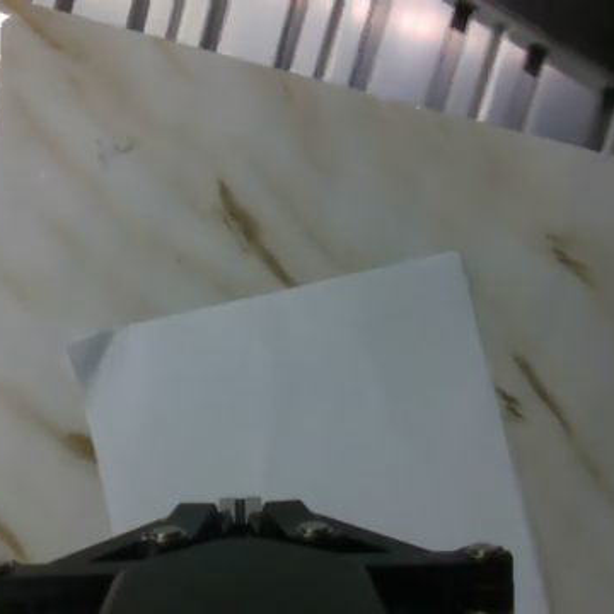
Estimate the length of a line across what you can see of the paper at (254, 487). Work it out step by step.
True size: about 20.8 cm
Endpoints: (112, 520), (502, 431)
Size in pixels = sqrt((502 - 112)^2 + (520 - 431)^2) = 400 px
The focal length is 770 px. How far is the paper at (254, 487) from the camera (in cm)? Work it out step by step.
Distance from the camera = focal length * true size / size in pixels = 770 * 20.8 / 400 = 40.0 cm
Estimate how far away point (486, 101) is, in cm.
38.4
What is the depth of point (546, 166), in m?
0.38
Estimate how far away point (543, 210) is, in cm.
38.1
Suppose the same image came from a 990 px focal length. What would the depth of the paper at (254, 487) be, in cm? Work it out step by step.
Distance from the camera = focal length * true size / size in pixels = 990 * 20.8 / 400 = 51.5 cm
